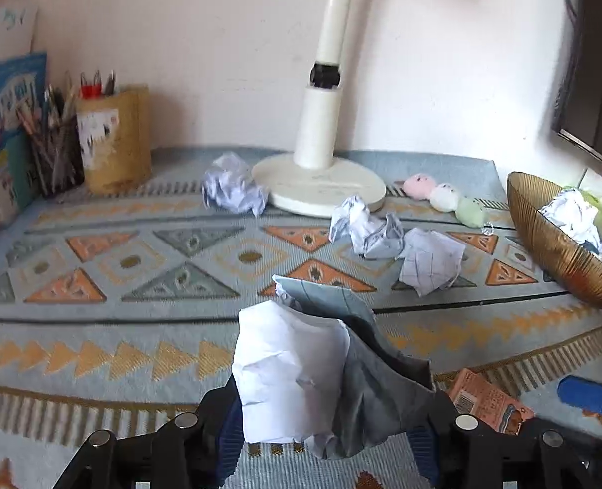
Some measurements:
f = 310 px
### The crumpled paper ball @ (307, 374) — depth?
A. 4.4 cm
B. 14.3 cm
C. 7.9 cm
C.

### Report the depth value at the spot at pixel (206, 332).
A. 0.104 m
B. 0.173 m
B.

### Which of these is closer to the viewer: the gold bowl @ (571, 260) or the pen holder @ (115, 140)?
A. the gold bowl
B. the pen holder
A.

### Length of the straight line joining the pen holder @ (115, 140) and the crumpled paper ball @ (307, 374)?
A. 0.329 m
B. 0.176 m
A.

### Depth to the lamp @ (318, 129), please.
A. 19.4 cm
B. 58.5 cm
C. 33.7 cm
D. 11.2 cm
C.

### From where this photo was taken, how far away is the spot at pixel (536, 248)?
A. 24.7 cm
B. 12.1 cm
A.

